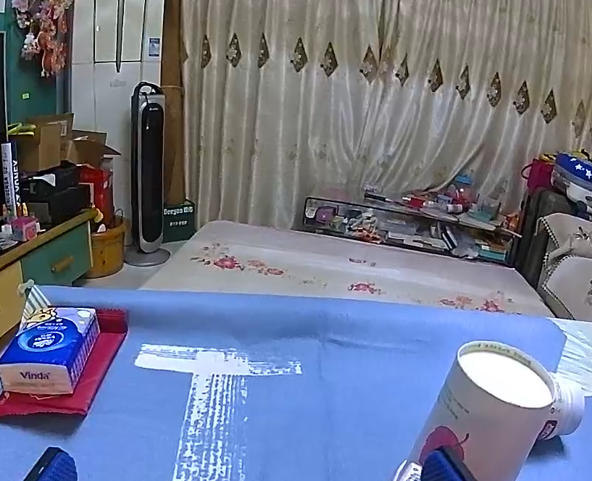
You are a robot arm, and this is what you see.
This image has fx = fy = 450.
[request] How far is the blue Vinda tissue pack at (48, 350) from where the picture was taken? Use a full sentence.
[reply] The range from the camera to the blue Vinda tissue pack at (48, 350) is 243 mm.
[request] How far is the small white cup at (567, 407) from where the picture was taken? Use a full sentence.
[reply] The range from the camera to the small white cup at (567, 407) is 241 mm.
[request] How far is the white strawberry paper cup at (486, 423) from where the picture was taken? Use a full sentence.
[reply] The range from the camera to the white strawberry paper cup at (486, 423) is 163 mm.
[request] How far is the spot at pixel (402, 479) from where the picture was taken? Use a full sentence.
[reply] The range from the camera to the spot at pixel (402, 479) is 160 mm.
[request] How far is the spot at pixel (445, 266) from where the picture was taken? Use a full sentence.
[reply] The range from the camera to the spot at pixel (445, 266) is 2250 mm.
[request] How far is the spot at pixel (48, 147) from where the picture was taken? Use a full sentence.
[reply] The range from the camera to the spot at pixel (48, 147) is 1750 mm.
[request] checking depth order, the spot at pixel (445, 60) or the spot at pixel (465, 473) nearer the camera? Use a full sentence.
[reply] For the spot at pixel (445, 60) versus the spot at pixel (465, 473), closer to the camera is the spot at pixel (465, 473).
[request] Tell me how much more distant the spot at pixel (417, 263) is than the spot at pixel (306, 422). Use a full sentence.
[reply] The depth gap between the spot at pixel (306, 422) and the farther spot at pixel (417, 263) is 1982 mm.
